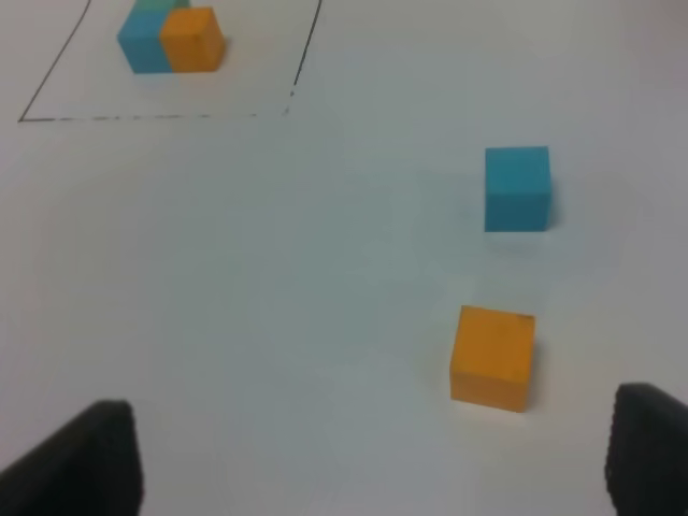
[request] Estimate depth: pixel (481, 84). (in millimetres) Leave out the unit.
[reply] 540
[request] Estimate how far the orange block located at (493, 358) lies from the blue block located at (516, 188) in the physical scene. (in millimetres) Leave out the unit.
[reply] 120
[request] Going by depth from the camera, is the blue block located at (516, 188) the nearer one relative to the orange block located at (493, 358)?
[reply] No.
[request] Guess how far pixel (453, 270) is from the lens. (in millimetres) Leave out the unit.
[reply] 429
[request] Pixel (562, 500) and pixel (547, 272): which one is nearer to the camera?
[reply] pixel (562, 500)
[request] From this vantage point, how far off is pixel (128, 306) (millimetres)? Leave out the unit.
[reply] 453
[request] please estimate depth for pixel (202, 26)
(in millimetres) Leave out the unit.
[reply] 565
